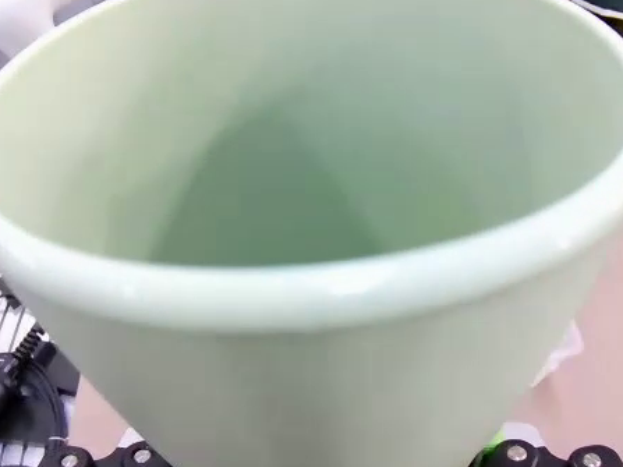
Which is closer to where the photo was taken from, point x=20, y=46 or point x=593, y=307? point x=593, y=307
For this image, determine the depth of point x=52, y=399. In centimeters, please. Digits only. 50.2
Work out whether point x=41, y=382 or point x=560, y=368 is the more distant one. point x=41, y=382
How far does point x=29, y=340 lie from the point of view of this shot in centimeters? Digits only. 53.1
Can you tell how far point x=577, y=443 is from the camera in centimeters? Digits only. 34.7
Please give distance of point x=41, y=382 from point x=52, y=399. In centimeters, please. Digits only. 2.8
